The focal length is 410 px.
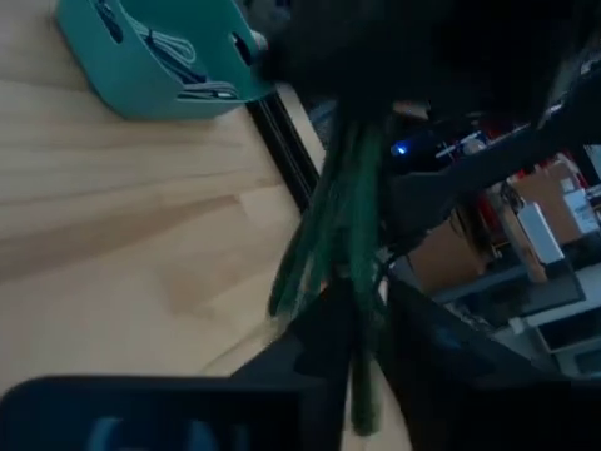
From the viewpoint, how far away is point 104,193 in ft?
1.10

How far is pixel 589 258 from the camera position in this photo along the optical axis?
13.238 ft

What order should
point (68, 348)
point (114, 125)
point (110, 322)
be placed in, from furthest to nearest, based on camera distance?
1. point (114, 125)
2. point (110, 322)
3. point (68, 348)

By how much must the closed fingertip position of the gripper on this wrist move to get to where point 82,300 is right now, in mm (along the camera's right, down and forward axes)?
(-166, 30, 176)

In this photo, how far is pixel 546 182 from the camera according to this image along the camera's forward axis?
2.13 meters

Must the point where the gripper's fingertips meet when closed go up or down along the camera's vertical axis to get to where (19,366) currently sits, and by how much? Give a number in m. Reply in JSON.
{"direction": "down", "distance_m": 0.060}

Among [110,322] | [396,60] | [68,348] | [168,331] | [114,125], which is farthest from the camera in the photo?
[114,125]

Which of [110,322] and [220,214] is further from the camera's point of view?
[220,214]

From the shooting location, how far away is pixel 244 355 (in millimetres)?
378

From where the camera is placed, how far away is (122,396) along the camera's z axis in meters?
0.04

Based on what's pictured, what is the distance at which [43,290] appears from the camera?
0.879ft

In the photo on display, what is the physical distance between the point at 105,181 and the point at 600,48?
1.105 feet

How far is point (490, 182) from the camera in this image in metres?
0.46

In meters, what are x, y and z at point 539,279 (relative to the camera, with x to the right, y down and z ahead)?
(1.162, 0.266, 1.877)

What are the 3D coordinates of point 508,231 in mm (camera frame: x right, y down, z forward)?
(1023, 28, 1907)

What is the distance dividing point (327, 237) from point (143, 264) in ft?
0.86

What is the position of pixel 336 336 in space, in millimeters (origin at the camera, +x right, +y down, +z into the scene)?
(6, 20, 71)

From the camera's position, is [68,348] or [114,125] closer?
[68,348]

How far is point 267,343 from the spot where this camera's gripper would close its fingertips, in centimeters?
31.9

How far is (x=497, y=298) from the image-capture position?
2684 millimetres

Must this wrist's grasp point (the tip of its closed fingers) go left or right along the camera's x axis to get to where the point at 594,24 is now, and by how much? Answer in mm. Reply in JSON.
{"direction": "right", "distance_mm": 61}

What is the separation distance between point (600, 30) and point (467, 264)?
215.3 centimetres

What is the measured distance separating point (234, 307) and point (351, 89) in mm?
323

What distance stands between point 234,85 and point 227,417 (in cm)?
50.4

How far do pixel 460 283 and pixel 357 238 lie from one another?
7.287 ft

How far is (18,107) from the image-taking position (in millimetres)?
311
